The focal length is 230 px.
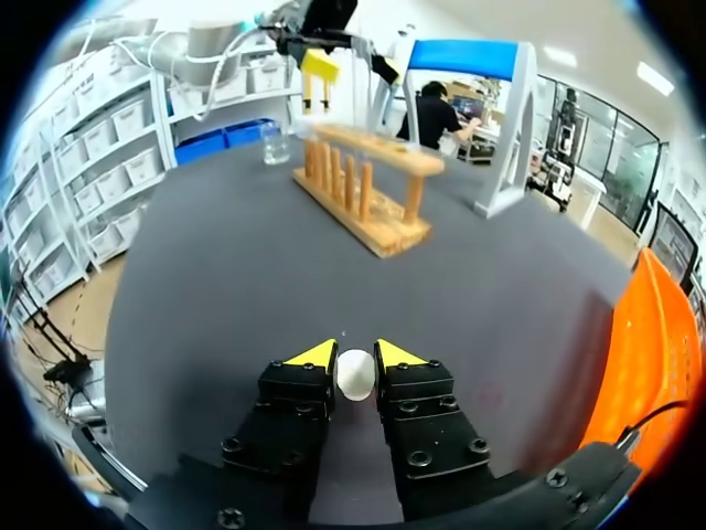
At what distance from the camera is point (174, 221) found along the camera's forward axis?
0.28m

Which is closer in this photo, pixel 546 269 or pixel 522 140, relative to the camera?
pixel 546 269

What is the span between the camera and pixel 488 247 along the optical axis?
23.4cm

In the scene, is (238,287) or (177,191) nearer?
(238,287)

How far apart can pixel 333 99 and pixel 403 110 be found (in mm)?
750

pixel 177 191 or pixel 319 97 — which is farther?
pixel 319 97

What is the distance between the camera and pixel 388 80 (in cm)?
22.2

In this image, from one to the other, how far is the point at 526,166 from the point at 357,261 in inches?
13.40

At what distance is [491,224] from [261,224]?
29.4 centimetres

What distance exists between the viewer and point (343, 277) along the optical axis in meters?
0.20

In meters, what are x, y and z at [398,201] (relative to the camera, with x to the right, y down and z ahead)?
(0.056, -0.077, 0.308)

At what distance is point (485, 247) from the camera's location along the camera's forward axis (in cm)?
23.4

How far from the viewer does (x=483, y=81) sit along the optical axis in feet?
9.76

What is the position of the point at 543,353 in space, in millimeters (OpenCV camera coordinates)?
(151, 78, 132)

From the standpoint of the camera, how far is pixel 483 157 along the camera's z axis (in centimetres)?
299.2

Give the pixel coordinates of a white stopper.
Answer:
[356,375]

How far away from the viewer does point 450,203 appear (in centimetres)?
30.9

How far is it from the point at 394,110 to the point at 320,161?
2.44 m
